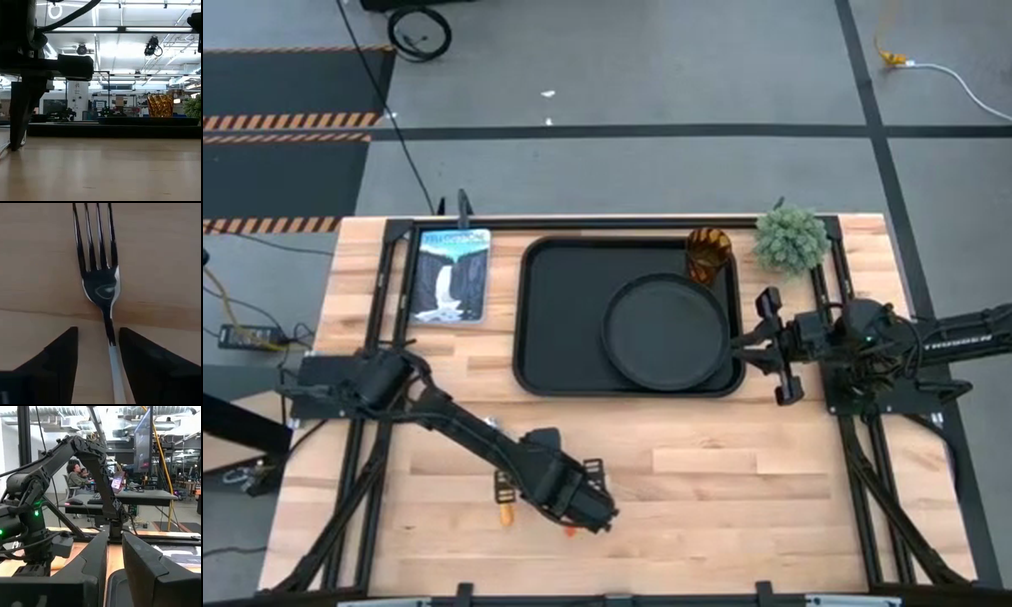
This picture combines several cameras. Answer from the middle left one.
Prompt: The fork seen at 99,281: lateral and vertical shift needed to align the TCP in centimetres?
Response: Left: 0.2cm, up: 3.4cm

Prompt: What's the camera's distance to the fork seen at 99,281 in centimetres?
Response: Roughly 9.9cm

